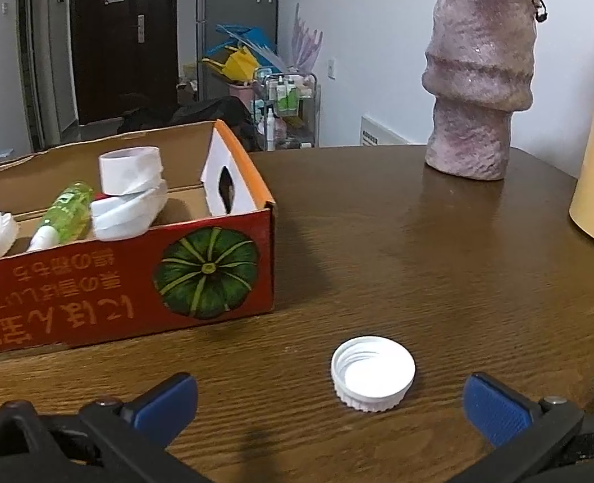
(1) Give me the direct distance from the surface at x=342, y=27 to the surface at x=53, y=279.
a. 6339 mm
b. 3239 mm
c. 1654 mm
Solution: c. 1654 mm
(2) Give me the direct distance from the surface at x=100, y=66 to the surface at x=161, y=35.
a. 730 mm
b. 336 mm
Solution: a. 730 mm
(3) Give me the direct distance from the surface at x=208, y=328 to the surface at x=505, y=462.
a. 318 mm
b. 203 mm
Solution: b. 203 mm
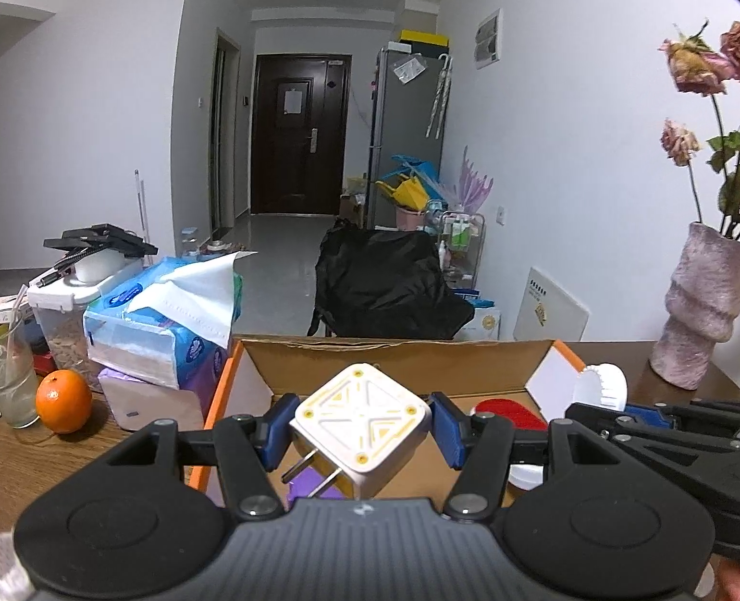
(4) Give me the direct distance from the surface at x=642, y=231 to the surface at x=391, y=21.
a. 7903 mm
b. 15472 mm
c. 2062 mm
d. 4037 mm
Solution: d. 4037 mm
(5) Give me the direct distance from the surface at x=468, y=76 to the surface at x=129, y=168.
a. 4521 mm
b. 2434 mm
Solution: b. 2434 mm
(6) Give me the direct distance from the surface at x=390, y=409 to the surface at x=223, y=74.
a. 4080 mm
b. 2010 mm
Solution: a. 4080 mm
